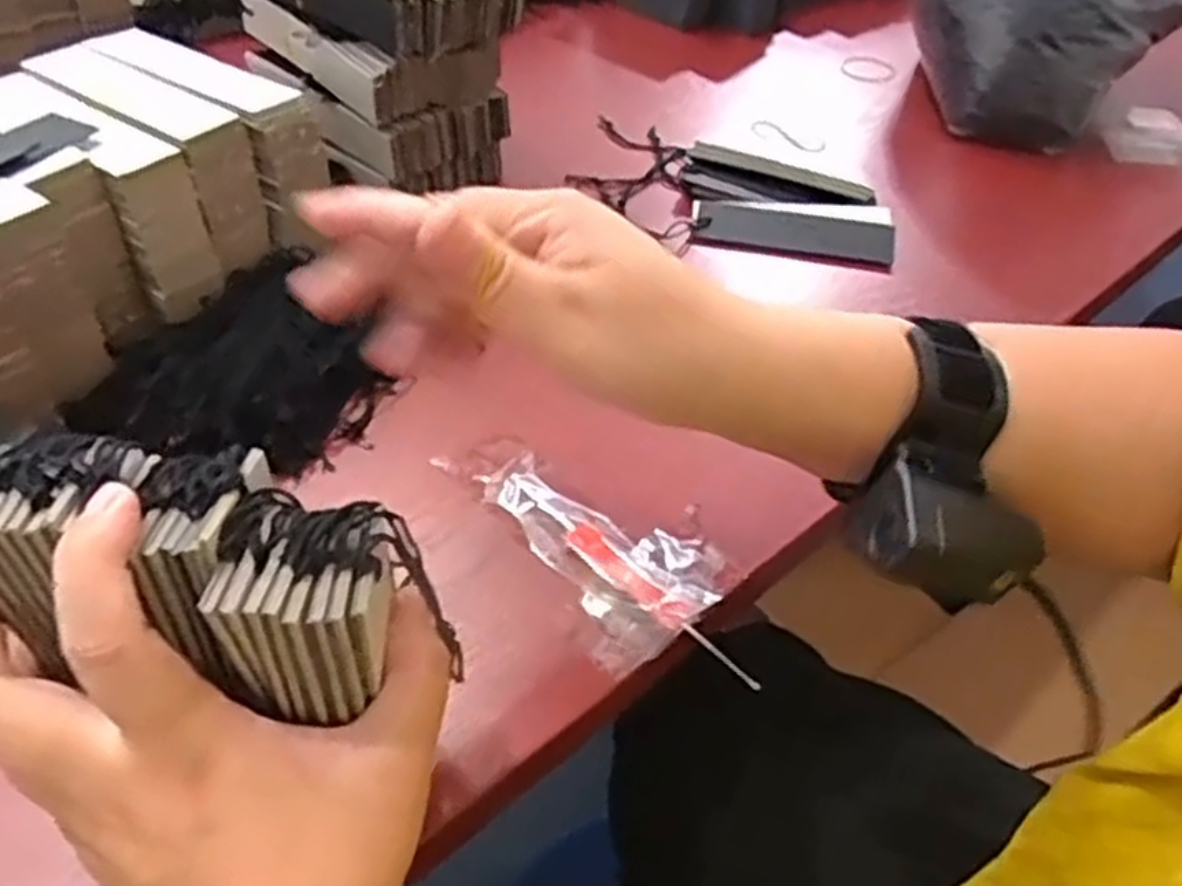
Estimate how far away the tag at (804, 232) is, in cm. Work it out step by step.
Edge pixels: (692, 212), (895, 241)
Actual size ≈ 13.1 cm
Size in the image = √((895 − 692)² + (241 − 212)²) = 205 px
Focal length ≈ 940 px
Depth = focal length × actual size ÷ size in the image = 940 × 13.1 ÷ 205 = 60.1 cm
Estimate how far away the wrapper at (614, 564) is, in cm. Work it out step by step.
Edge pixels: (519, 454), (668, 645)
Actual size ≈ 10.5 cm
Size in the image = √((668 − 519)² + (645 − 454)²) = 242 px
Depth = focal length × actual size ÷ size in the image = 940 × 10.5 ÷ 242 = 40.8 cm
